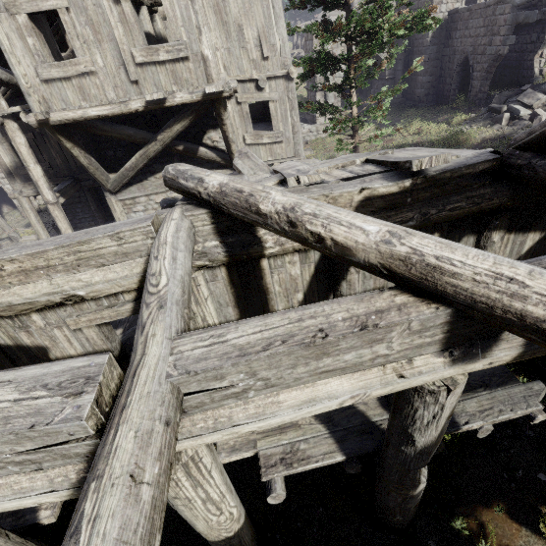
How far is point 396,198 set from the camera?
14.0 feet

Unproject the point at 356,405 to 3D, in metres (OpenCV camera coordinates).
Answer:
(1.31, 2.06, 4.73)

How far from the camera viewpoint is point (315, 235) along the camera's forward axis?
8.96 ft

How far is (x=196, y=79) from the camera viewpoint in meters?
8.58

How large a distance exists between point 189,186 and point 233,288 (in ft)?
5.17

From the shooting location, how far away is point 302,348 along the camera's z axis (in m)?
2.01

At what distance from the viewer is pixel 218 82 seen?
8.39m

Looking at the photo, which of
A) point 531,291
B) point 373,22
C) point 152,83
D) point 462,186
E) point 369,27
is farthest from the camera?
point 369,27

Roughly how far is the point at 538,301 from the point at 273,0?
1158 cm

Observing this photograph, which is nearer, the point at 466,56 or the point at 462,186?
the point at 462,186

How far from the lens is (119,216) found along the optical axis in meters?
12.3

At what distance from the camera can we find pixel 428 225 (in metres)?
4.63

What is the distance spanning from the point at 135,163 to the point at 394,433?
35.4 ft

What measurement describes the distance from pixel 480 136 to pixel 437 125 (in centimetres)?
312

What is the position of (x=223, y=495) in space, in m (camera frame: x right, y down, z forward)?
(-0.49, 2.24, 3.09)

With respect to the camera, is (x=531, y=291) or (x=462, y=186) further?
(x=462, y=186)

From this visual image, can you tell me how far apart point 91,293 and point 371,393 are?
3.79 meters

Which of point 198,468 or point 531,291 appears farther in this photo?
point 198,468

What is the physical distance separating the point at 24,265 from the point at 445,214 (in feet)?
18.4

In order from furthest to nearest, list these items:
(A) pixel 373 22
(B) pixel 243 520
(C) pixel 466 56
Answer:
(C) pixel 466 56
(A) pixel 373 22
(B) pixel 243 520

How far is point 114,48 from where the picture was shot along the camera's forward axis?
8161 mm

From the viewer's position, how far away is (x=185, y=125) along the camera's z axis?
9.56m

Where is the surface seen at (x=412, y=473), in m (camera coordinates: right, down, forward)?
(1.61, 2.30, 3.41)
